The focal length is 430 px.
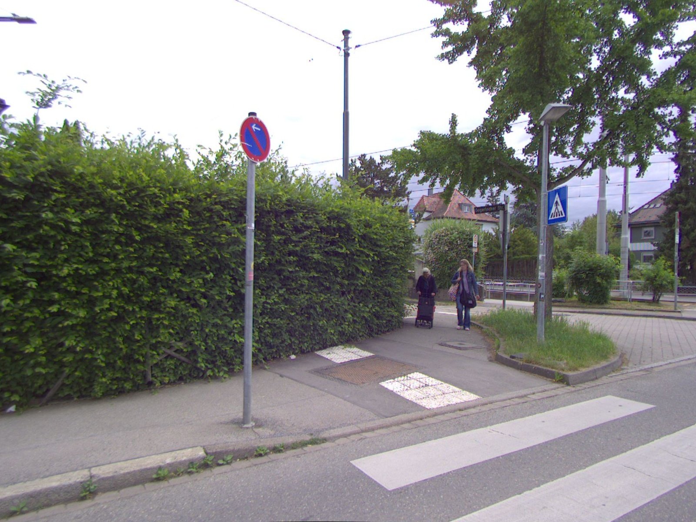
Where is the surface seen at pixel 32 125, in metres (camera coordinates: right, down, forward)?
(-3.61, -1.49, 4.71)

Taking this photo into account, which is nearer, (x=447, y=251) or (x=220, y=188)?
(x=220, y=188)

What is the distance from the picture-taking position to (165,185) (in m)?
5.17

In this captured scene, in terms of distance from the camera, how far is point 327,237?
7261mm

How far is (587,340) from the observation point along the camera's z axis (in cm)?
791

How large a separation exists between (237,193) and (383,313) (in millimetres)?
4329

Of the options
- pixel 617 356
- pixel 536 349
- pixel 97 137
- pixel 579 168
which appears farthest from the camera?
pixel 579 168

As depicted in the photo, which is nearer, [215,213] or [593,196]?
[215,213]

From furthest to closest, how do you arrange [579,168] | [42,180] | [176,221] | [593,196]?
[593,196]
[579,168]
[176,221]
[42,180]

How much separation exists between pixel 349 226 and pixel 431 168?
4.89 m

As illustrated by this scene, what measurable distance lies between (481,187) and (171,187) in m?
7.89

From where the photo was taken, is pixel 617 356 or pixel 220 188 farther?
pixel 617 356

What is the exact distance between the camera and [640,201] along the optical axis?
54.8m

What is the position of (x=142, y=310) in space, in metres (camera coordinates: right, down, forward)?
(-2.40, 0.55, 4.84)

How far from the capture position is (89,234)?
4493 mm

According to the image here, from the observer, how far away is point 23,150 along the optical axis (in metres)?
4.56

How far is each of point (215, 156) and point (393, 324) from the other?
580 centimetres

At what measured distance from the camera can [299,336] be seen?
22.6 feet

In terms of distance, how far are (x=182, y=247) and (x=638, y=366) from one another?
729 cm

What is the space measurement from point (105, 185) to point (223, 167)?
139 centimetres

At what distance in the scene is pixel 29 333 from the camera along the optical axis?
4132 millimetres

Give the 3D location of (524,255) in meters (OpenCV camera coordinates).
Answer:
(17.00, -0.47, 42.56)

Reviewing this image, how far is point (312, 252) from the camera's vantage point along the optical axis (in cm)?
702
